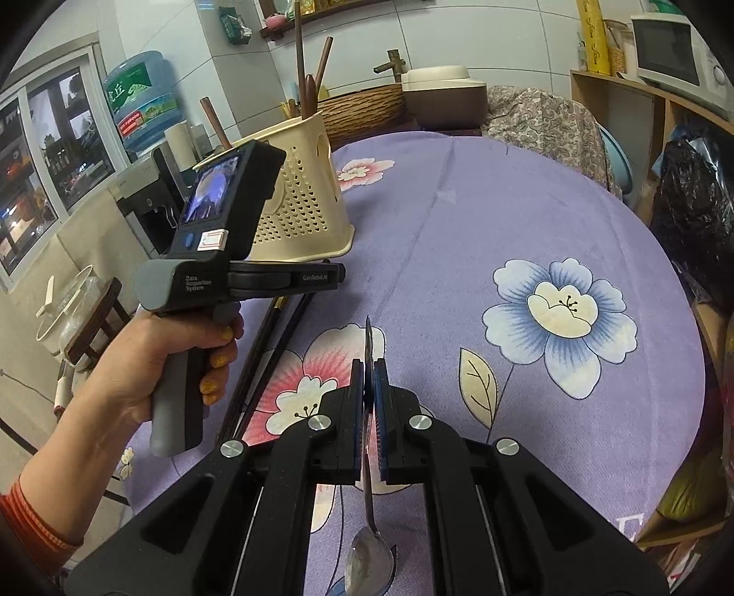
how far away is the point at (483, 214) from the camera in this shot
30.7 cm.
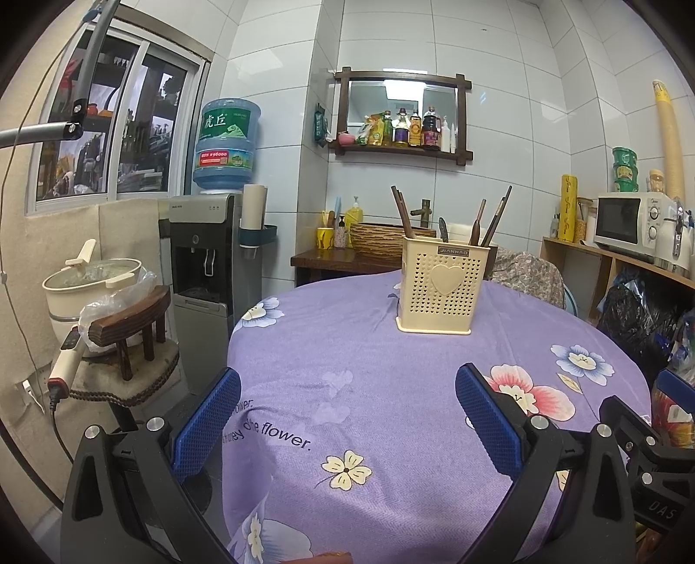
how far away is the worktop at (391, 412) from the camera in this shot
24.8 cm.
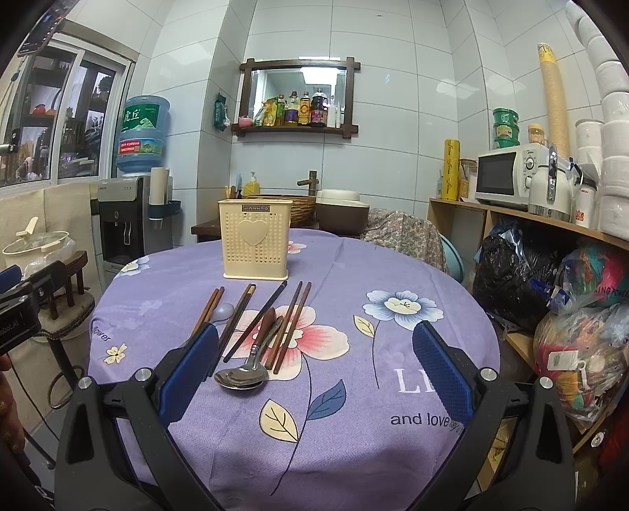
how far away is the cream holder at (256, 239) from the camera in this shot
45.0 cm.
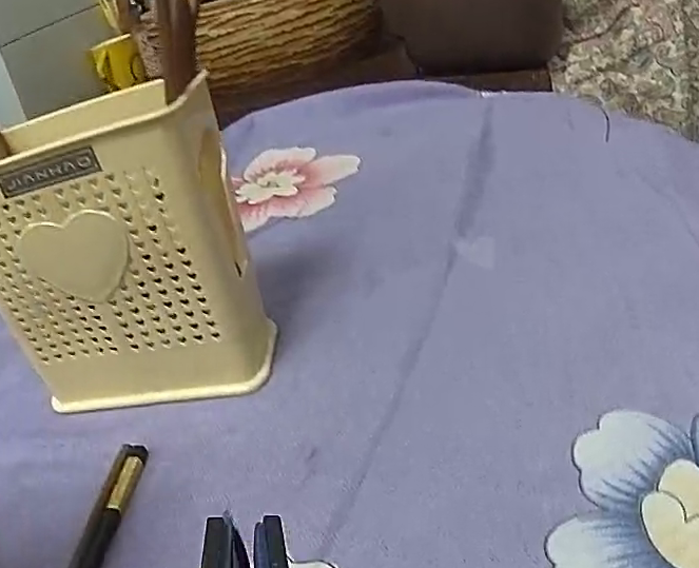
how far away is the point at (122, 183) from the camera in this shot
26.4 cm.
